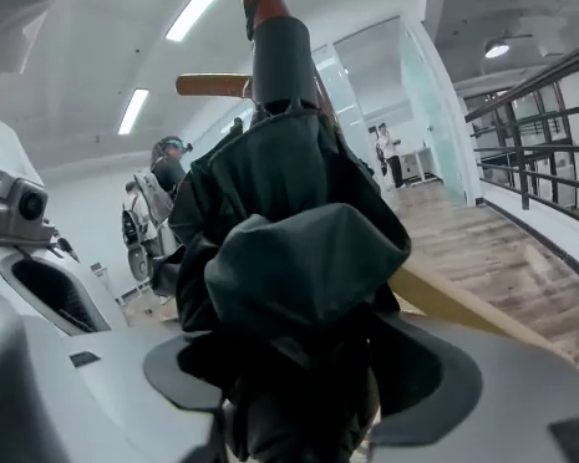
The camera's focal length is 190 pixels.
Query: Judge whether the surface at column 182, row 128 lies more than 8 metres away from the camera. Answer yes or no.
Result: no
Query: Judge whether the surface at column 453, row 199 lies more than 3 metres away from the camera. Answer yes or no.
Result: no
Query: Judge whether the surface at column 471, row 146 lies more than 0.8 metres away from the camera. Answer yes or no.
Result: yes
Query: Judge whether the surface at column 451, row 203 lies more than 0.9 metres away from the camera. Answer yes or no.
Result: yes
